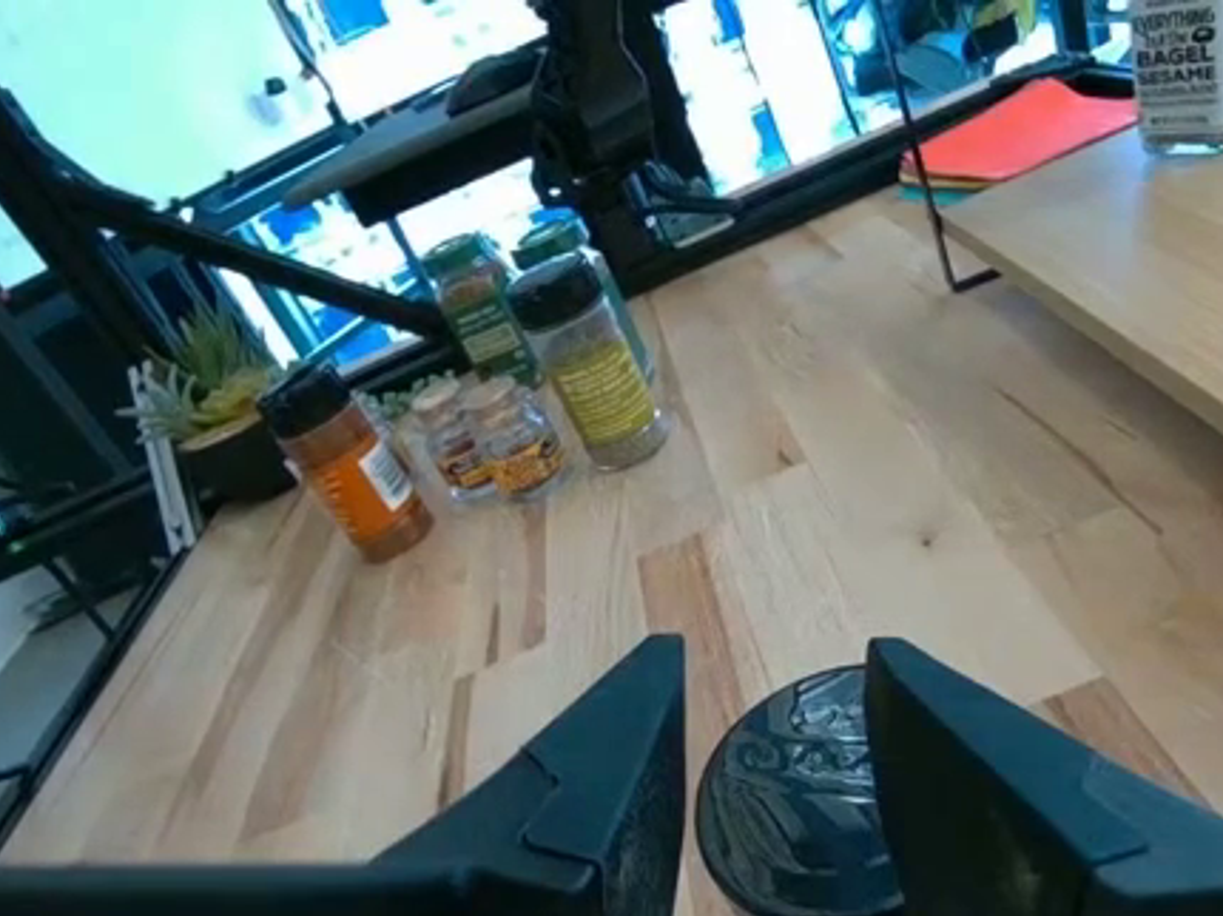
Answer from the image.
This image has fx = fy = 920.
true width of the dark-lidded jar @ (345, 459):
4.2 centimeters.
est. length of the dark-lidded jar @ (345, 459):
10.8 centimeters.
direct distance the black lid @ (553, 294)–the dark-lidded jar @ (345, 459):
14.1 centimeters.
